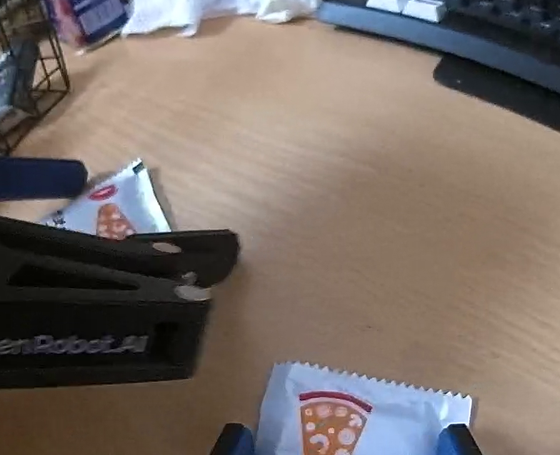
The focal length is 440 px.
which is deeper the surface at (411, 313) or the surface at (212, 142)
Return JSON.

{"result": "surface at (212, 142)"}

which is deeper the surface at (443, 36) or the surface at (358, 354)
Return JSON.

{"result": "surface at (443, 36)"}

which is deeper the surface at (352, 228) or the surface at (348, 91)
Return JSON.

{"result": "surface at (348, 91)"}

So how far away from us is the surface at (476, 357) in this picture, in cm? Return JSON.

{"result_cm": 11.8}

